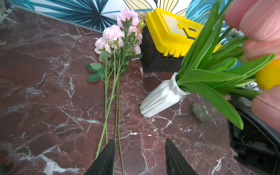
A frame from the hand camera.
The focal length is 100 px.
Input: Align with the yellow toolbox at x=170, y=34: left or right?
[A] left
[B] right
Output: [B]
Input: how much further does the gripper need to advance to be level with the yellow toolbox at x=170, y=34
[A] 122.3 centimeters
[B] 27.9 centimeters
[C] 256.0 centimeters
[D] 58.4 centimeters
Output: [B]
